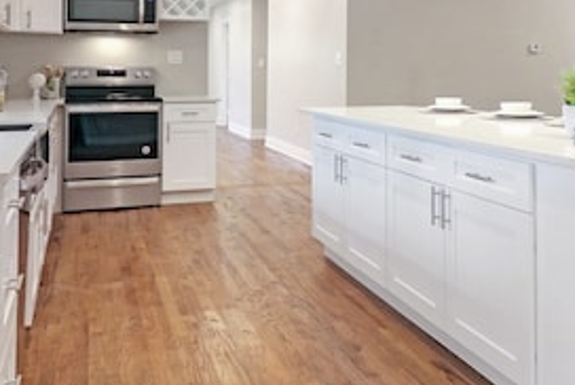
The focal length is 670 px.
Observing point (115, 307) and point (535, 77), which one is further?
point (535, 77)

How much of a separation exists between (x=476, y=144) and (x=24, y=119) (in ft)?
7.51

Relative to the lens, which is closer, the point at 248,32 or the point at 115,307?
the point at 115,307

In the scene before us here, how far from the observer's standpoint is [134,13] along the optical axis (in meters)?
5.38

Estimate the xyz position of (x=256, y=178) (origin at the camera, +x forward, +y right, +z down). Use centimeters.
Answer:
(670, -29, -16)

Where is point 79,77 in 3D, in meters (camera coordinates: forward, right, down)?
(5.41, -1.65, -0.94)

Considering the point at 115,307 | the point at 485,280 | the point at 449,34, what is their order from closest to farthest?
the point at 485,280, the point at 115,307, the point at 449,34

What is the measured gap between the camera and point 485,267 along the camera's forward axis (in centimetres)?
231

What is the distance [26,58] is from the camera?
215 inches

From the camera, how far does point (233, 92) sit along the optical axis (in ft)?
37.1

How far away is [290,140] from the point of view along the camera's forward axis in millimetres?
8225

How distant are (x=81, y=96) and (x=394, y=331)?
346 cm

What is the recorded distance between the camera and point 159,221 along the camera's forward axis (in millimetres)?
5065

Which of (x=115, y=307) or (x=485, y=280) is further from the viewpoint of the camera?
(x=115, y=307)

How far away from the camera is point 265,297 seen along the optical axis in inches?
134

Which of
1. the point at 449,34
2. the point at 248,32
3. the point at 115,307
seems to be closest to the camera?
the point at 115,307

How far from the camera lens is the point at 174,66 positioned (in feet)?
19.3

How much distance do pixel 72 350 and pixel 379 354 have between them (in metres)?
1.20

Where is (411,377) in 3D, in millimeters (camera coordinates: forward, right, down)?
(2515, 451, 649)

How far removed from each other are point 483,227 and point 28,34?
174 inches

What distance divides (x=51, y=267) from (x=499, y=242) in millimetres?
2653

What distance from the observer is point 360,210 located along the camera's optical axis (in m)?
3.33

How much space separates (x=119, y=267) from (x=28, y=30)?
2199mm
